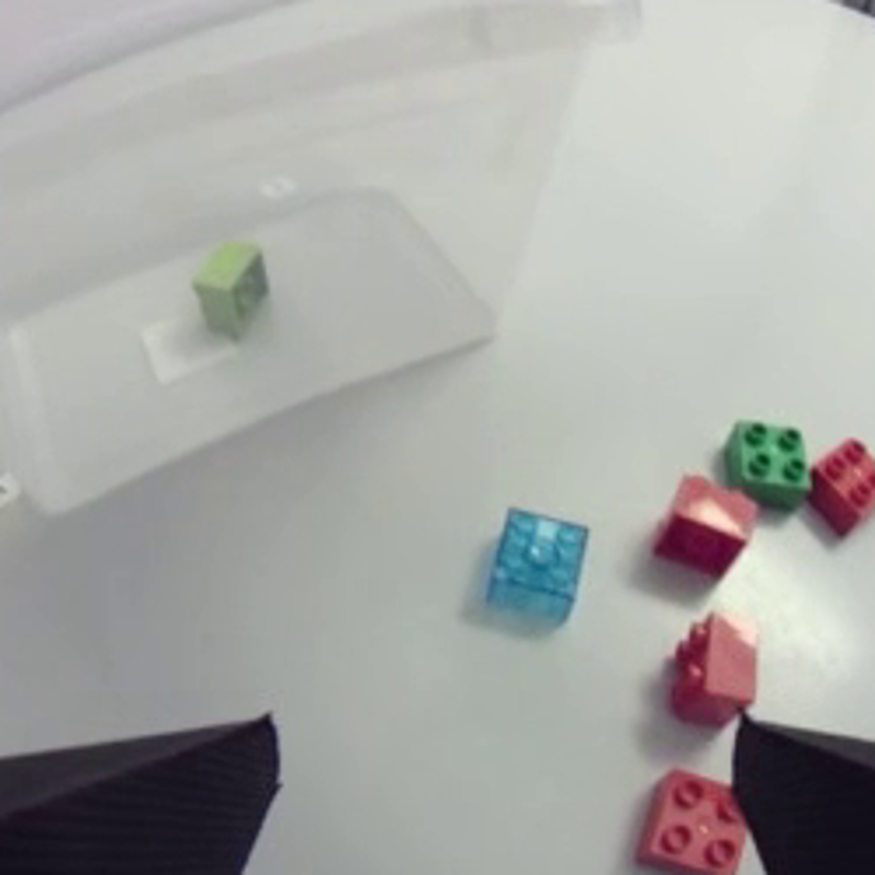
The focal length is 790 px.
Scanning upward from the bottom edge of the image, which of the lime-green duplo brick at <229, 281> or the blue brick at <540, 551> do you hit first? The blue brick
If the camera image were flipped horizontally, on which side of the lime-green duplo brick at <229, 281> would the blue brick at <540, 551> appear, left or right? Left
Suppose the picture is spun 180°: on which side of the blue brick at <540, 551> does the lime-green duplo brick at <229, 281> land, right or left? Right
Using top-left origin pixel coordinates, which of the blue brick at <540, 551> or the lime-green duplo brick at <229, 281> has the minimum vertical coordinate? The lime-green duplo brick
